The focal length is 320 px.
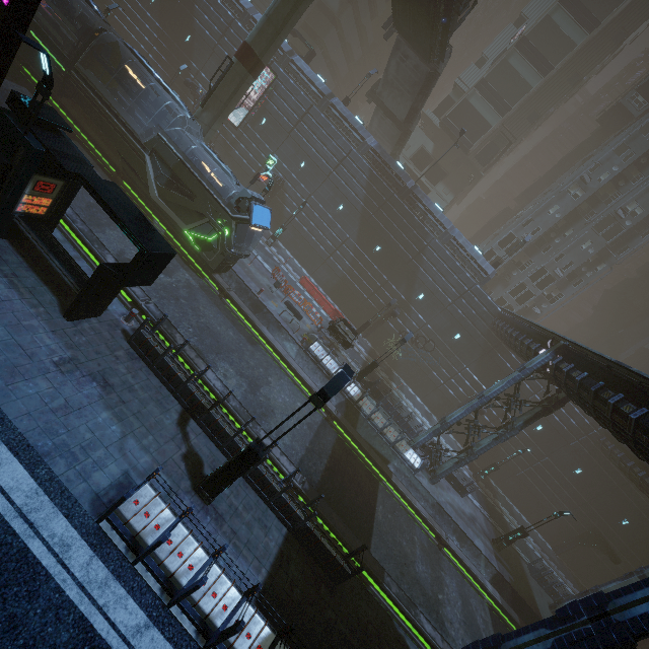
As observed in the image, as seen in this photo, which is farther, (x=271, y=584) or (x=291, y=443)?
(x=291, y=443)

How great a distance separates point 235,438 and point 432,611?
523 inches

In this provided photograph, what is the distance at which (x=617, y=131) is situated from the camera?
46.2 metres

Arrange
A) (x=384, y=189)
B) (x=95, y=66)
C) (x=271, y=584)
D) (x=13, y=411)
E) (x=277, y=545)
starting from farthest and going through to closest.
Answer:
1. (x=384, y=189)
2. (x=95, y=66)
3. (x=277, y=545)
4. (x=271, y=584)
5. (x=13, y=411)

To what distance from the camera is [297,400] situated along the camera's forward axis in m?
18.9

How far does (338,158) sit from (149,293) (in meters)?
24.9

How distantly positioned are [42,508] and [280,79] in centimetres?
3854

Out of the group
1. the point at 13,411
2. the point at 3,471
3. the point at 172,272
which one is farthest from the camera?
the point at 172,272

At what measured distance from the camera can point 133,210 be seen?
31.5 feet

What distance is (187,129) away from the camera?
806 inches

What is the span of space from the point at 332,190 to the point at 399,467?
2665 centimetres

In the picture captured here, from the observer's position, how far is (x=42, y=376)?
837 centimetres

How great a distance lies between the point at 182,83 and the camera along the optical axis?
35250mm

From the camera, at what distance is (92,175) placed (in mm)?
9758

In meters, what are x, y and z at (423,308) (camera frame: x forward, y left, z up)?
(33.38, -10.17, 1.62)

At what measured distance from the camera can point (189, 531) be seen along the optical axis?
306 inches

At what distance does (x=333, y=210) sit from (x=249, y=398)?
24211 mm

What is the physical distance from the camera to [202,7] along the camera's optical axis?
109 feet

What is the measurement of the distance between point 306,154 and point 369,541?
33445mm

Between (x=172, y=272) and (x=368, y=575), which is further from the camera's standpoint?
(x=172, y=272)

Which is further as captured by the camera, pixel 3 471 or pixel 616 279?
pixel 616 279

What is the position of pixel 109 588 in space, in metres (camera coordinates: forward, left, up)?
(6.61, 4.39, -5.38)

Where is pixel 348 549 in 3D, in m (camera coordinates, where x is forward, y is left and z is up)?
(13.38, -0.98, -9.26)
